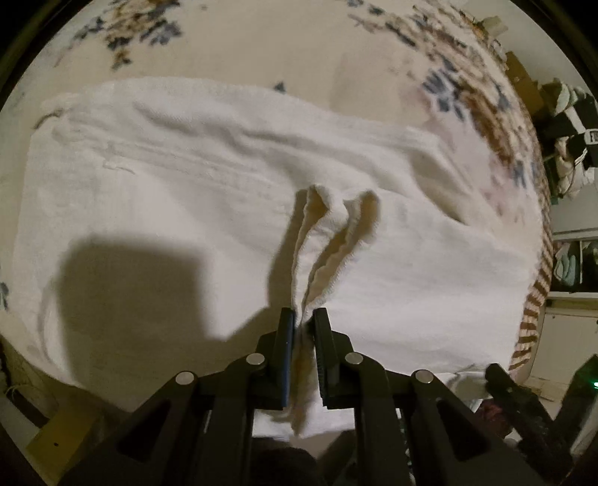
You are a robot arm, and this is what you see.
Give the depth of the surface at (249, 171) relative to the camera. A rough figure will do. Roughly 12cm from the viewpoint.
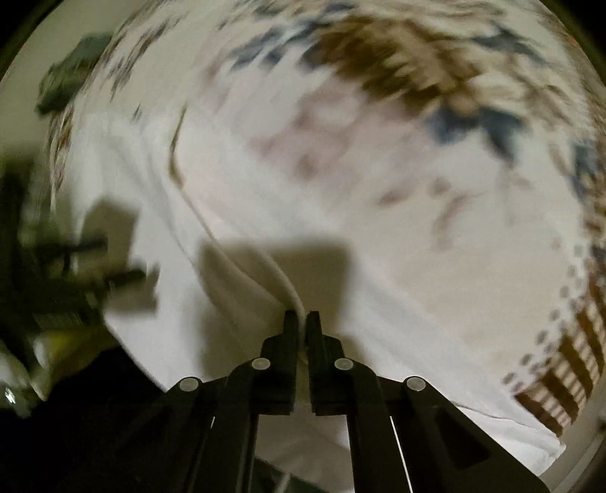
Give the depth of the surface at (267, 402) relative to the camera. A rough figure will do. Roughly 6cm from the viewpoint.
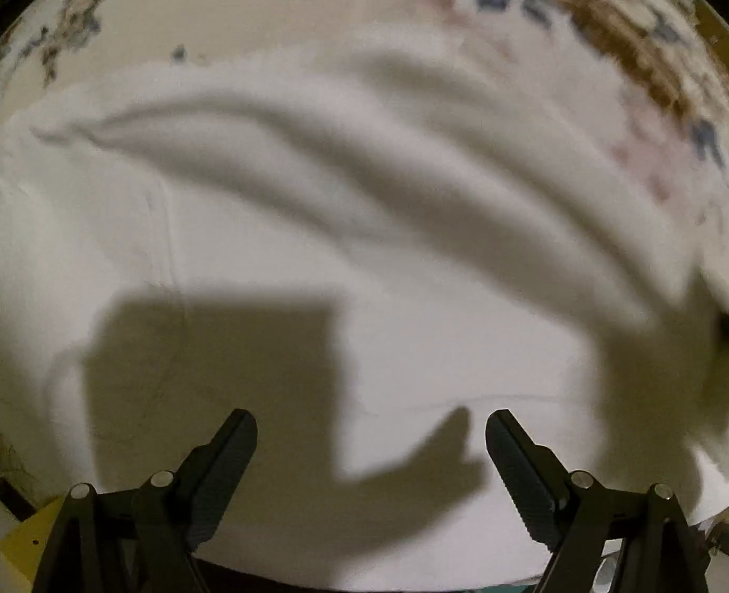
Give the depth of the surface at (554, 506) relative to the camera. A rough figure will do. Roughly 6cm from the viewpoint.
